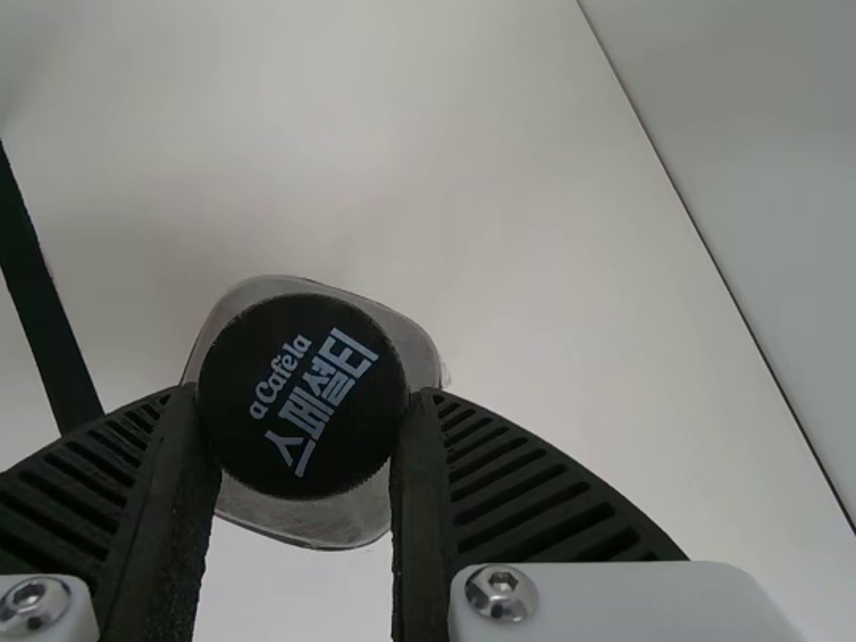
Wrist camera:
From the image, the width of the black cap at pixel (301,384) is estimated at 37 millimetres.
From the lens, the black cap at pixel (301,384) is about 109 millimetres away.
